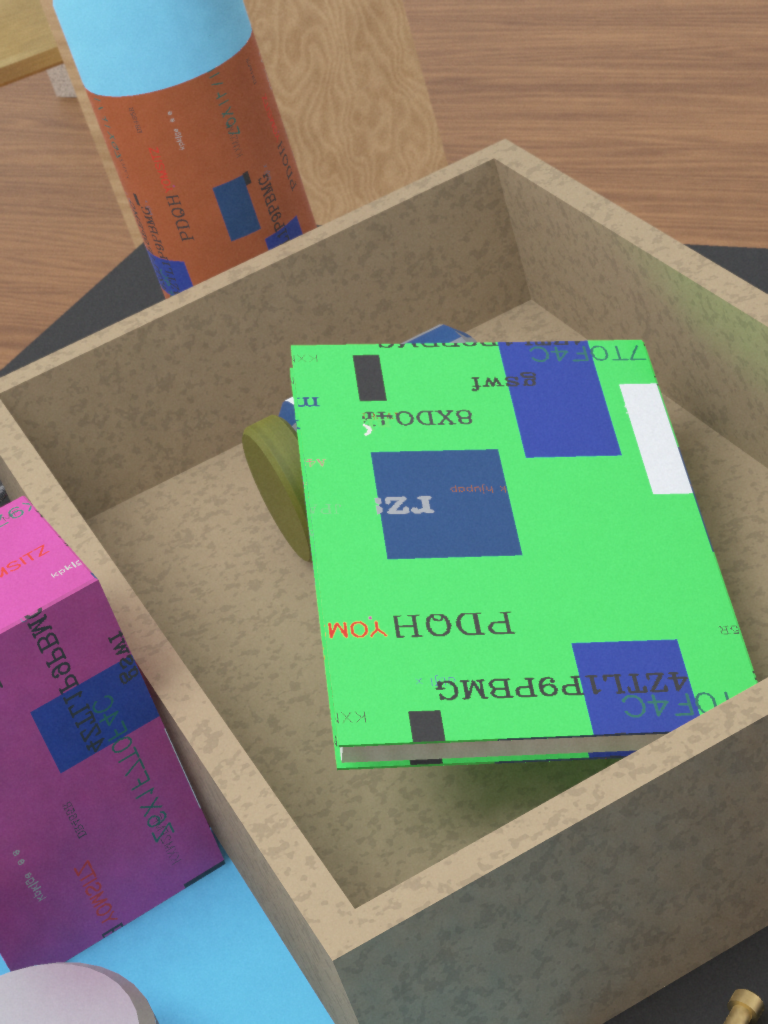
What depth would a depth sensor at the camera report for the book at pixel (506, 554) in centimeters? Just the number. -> 66
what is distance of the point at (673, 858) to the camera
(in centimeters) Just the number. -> 55
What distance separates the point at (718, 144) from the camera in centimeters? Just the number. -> 268
